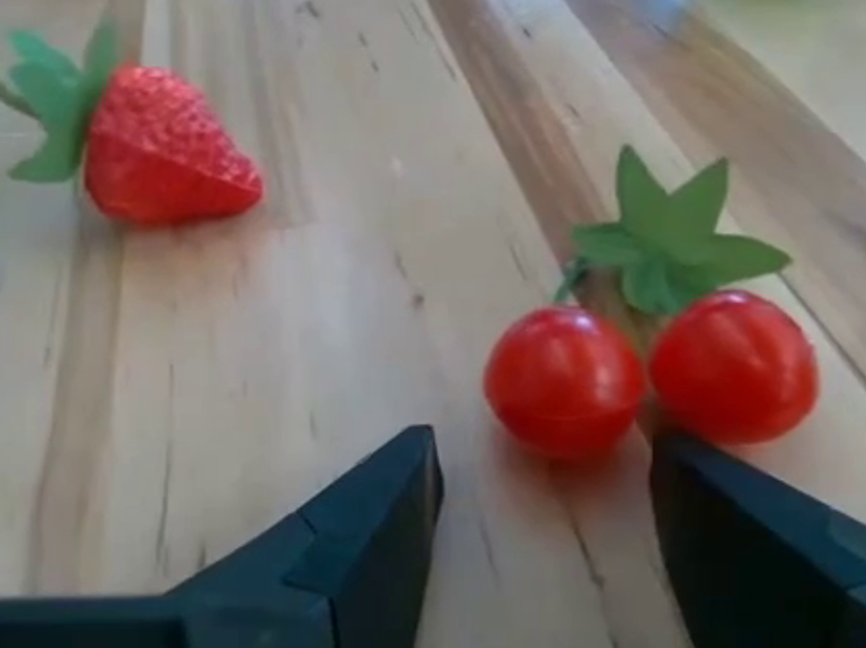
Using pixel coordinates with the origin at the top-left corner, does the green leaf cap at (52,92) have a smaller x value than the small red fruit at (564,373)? yes
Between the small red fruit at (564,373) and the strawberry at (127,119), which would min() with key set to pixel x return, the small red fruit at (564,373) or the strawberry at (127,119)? the strawberry
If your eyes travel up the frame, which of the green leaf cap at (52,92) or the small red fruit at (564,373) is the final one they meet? the green leaf cap
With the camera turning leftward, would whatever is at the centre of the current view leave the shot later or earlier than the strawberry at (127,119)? earlier
